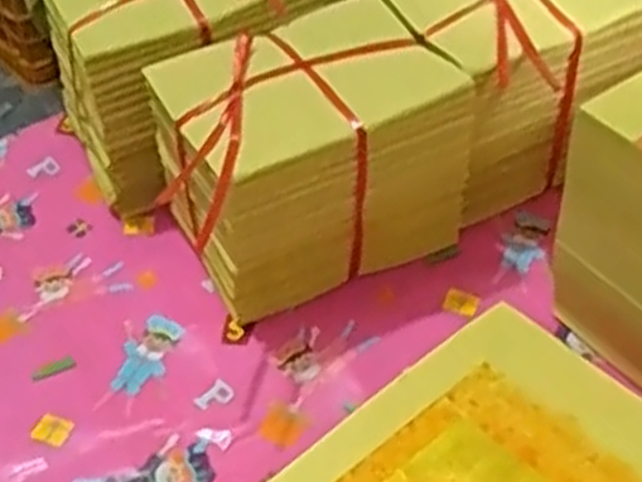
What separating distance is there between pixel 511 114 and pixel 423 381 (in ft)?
0.693

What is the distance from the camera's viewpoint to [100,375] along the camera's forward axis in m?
0.600

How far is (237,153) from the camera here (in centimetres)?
54.9

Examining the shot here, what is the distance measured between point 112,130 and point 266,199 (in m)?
0.147

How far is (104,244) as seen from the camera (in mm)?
679

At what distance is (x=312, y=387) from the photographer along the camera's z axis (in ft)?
1.933

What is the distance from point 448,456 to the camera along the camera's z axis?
1.514 feet

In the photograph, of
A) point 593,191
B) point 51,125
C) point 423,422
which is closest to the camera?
point 423,422

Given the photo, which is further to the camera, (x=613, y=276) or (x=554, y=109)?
(x=554, y=109)

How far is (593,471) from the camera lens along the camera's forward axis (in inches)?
17.83

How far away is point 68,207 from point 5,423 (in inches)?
6.95

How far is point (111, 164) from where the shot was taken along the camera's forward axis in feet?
2.173

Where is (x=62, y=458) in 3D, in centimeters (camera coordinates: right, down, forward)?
(-14.5, 12.2, 56.7)

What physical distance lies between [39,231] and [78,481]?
7.88 inches

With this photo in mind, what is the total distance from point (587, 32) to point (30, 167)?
0.395m

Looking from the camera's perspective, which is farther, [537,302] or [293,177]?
[537,302]

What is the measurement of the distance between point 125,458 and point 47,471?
4.4 centimetres

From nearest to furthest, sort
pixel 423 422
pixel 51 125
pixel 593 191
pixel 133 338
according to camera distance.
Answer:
pixel 423 422, pixel 593 191, pixel 133 338, pixel 51 125

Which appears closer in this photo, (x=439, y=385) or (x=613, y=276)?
(x=439, y=385)

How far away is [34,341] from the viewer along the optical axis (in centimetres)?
62.0

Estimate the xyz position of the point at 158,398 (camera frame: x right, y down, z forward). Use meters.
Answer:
(-0.095, 0.092, 0.591)

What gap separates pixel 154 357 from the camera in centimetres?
61.0

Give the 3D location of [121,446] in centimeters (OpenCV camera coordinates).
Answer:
(-11.2, 11.5, 56.7)
